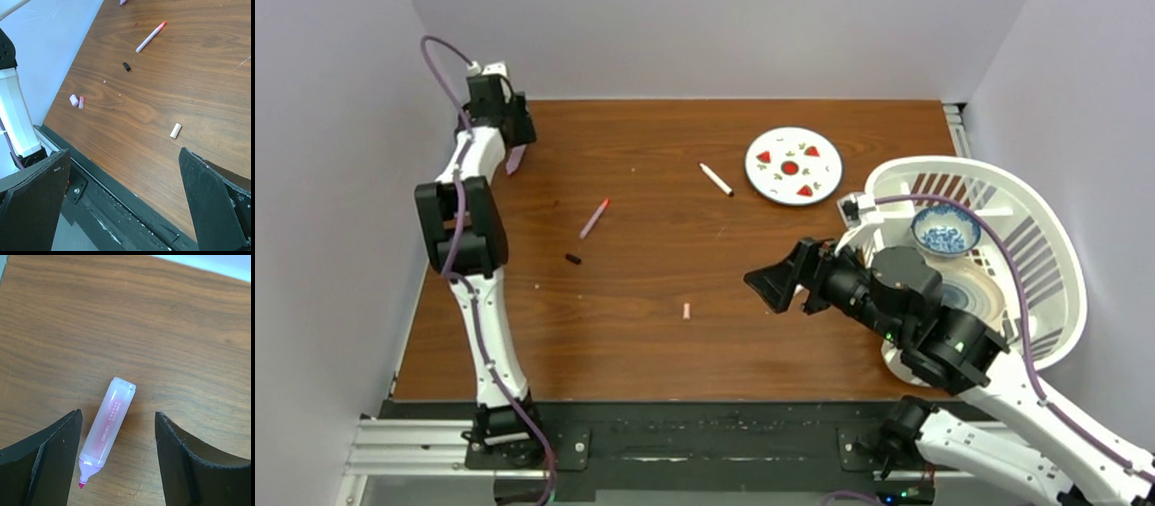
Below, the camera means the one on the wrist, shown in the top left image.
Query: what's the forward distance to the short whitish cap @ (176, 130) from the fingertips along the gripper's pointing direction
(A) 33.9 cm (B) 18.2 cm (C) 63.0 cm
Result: B
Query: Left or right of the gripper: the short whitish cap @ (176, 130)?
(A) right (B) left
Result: A
